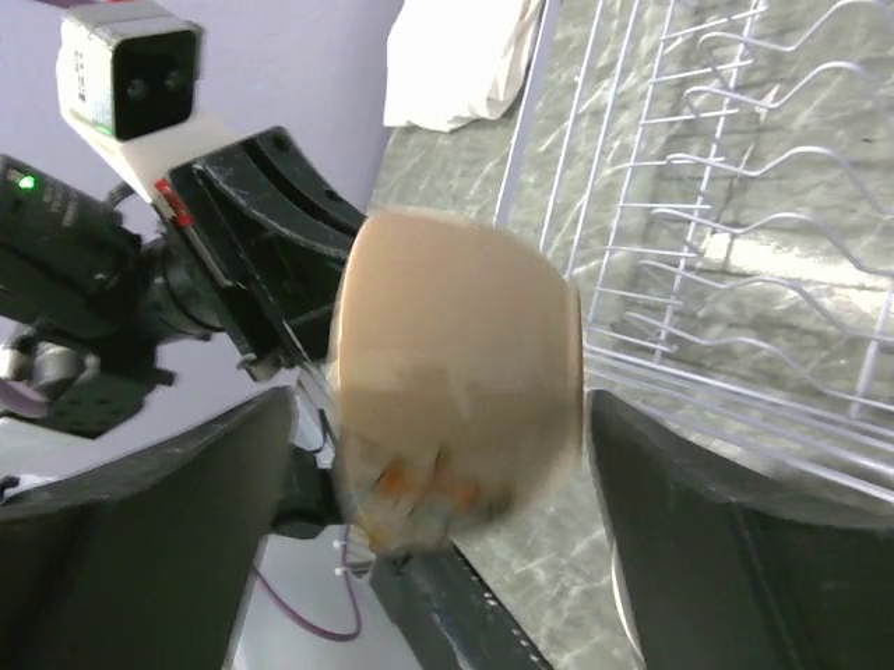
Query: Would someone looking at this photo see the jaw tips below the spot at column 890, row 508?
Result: No.
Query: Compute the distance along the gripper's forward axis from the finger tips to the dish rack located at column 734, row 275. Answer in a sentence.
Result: The gripper's remaining advance to be level with the dish rack located at column 734, row 275 is 165 mm.
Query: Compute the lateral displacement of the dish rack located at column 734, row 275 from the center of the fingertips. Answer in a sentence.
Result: The arm's lateral step to align the jaws with the dish rack located at column 734, row 275 is 176 mm to the right.
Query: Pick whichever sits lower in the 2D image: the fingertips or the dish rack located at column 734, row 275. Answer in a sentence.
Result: In the 2D image, the fingertips appear lower than the dish rack located at column 734, row 275.
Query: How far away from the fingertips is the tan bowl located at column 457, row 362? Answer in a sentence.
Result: Measured from the fingertips, the tan bowl located at column 457, row 362 is 14 mm away.
